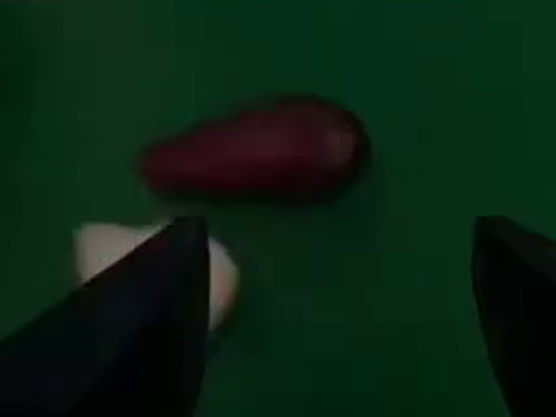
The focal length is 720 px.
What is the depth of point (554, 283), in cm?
8.1
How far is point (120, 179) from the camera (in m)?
0.19
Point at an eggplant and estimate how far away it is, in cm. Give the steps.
Position in the image: (257, 146)
Opposite edges: (142, 151), (371, 151)
Size in the image = 371 - 142 = 229 px
Physical size ≈ 5.9 cm
Distance from the camera = focal length × physical size / size in the image = 720 × 5.9 / 229 = 18.6 cm
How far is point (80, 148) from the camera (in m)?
0.20
